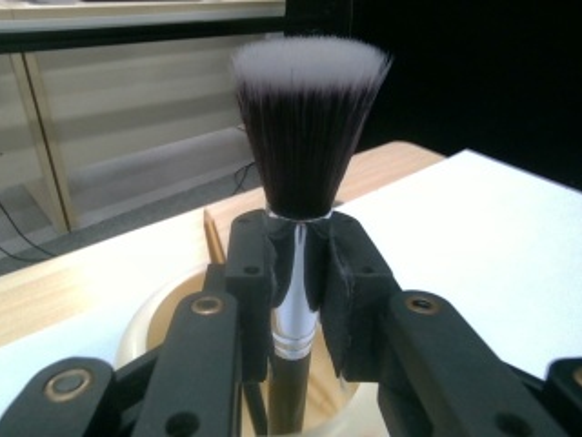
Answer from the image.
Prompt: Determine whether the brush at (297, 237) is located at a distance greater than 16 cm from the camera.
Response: no

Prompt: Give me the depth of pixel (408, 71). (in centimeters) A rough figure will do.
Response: roughly 129 cm

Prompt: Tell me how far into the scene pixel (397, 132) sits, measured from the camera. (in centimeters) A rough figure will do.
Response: roughly 140 cm

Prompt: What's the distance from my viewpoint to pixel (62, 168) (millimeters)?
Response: roughly 1242 mm

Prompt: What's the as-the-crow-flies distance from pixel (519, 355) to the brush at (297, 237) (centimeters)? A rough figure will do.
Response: roughly 25 cm

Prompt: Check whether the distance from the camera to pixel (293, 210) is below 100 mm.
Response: yes

